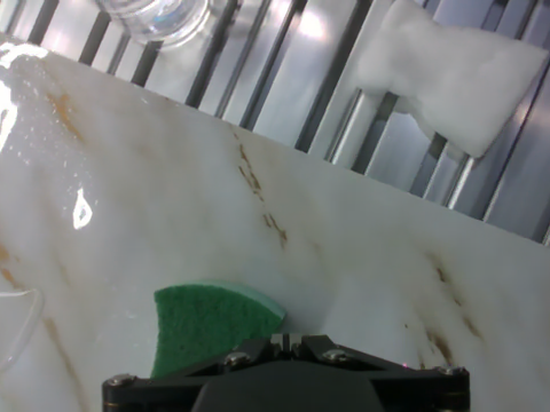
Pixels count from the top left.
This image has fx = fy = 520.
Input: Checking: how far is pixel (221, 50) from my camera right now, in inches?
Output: Roughly 13.7 in.
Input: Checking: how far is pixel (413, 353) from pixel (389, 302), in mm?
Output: Roughly 34 mm.
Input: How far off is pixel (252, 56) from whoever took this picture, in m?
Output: Roughly 0.346 m.
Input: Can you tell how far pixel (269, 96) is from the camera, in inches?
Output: Roughly 13.5 in.
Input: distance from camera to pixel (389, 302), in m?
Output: Roughly 0.327 m.
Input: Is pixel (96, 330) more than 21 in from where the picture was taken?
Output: No.
